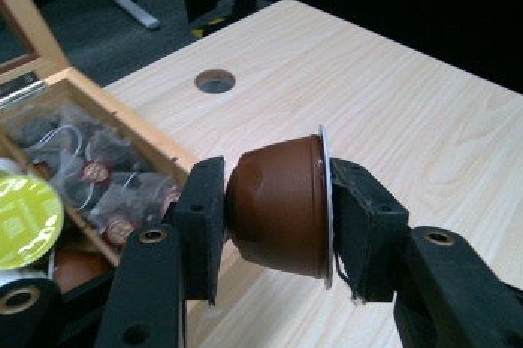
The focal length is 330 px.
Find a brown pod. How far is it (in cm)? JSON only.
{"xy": [277, 218], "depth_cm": 9.1}
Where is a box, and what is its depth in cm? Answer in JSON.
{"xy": [35, 81], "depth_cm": 27.3}
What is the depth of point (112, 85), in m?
0.394
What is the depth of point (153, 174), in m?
0.220
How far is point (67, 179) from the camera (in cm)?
22.1
